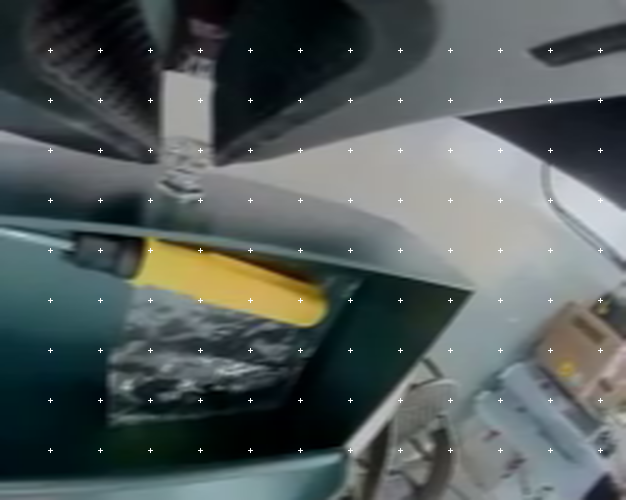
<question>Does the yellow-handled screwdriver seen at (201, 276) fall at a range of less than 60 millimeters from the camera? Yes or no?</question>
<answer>no</answer>
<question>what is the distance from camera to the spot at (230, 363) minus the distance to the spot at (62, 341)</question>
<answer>about 56 millimeters</answer>
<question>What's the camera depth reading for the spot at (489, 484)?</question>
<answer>about 2547 millimeters</answer>
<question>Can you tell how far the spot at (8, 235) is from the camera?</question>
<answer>about 106 millimeters</answer>
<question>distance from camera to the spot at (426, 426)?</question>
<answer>about 1282 millimeters</answer>
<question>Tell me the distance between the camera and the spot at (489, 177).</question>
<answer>about 1535 millimeters</answer>
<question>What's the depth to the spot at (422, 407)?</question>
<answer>about 1147 millimeters</answer>
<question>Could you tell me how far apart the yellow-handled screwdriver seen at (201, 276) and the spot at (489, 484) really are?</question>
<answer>about 3322 millimeters</answer>
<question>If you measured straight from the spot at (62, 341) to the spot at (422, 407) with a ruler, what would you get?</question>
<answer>about 1207 millimeters</answer>
